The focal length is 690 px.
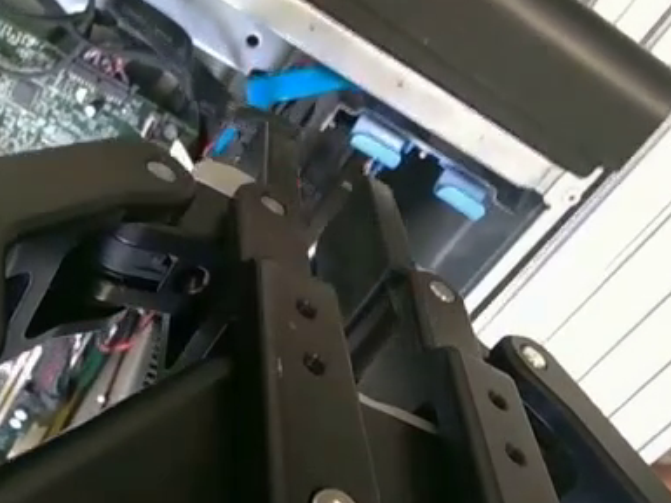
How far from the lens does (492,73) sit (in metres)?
0.185

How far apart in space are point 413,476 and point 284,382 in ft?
0.070

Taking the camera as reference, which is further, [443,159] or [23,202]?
[443,159]

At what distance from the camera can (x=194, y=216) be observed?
11.0cm

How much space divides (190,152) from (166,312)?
0.250 m

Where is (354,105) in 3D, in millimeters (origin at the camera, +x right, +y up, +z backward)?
(6, 44, -206)

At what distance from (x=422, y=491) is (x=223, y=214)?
0.177 ft

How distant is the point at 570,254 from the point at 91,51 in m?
0.283

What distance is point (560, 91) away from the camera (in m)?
0.188

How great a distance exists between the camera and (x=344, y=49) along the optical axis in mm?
181

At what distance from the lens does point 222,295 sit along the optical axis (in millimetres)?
105

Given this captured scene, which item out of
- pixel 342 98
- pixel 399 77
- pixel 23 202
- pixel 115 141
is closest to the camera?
pixel 23 202

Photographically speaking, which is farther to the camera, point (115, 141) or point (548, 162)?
point (548, 162)

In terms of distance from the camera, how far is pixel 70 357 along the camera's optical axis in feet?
1.146

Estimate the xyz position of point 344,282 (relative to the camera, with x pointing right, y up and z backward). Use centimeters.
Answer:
(0.2, -0.6, -13.9)

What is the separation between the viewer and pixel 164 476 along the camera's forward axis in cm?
7.0

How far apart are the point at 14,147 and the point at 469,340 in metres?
0.313

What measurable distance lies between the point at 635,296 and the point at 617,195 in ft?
0.225

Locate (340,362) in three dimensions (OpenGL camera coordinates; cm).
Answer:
(0.1, -1.4, -8.8)

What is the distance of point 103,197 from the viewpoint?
9.5 centimetres

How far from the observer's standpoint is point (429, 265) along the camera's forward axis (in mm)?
271

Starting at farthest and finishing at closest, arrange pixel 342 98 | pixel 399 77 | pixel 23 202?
pixel 342 98 > pixel 399 77 > pixel 23 202

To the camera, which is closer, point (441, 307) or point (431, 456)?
point (431, 456)
